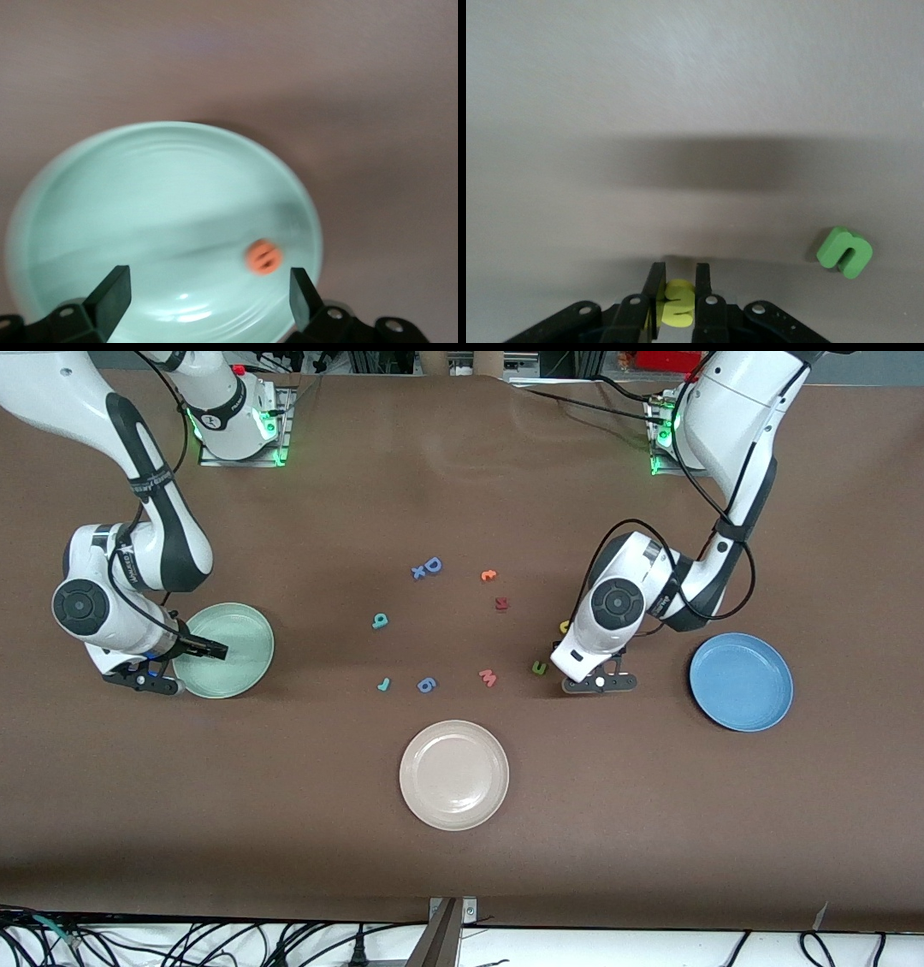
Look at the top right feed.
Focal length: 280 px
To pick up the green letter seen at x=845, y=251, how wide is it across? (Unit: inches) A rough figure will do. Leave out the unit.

1

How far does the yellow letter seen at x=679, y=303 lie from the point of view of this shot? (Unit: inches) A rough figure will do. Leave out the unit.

6

